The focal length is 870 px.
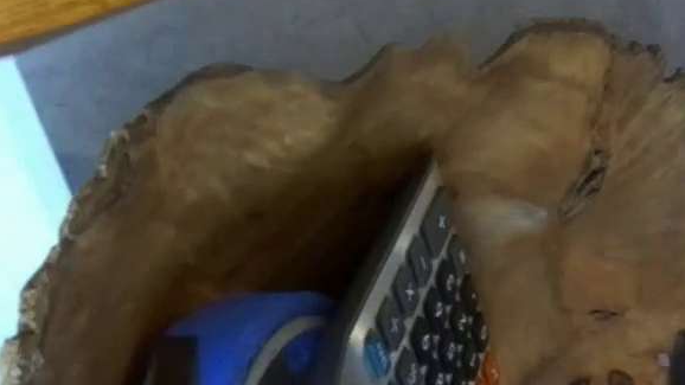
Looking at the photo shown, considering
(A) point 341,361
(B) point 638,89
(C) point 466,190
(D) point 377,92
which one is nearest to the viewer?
(A) point 341,361

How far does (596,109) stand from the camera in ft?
1.04

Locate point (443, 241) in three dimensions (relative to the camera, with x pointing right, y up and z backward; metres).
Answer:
(0.031, -0.016, -0.275)

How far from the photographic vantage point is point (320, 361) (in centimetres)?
21.7

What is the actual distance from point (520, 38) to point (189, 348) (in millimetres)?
182

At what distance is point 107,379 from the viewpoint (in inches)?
7.67

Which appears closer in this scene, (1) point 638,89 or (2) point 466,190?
(2) point 466,190

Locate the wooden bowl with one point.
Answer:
(612,192)

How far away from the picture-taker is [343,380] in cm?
20.9

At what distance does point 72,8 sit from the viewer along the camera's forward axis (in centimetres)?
100.9

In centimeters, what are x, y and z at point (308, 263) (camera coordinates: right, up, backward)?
(-1.1, -2.2, -26.9)

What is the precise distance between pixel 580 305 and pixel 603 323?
0.044ft

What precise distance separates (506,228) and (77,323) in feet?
0.58

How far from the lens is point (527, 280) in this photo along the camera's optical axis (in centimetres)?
33.5

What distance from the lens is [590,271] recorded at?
1.160 feet

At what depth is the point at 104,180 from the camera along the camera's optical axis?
0.19 metres

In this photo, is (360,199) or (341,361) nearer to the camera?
(341,361)

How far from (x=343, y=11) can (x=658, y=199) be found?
15.3 cm
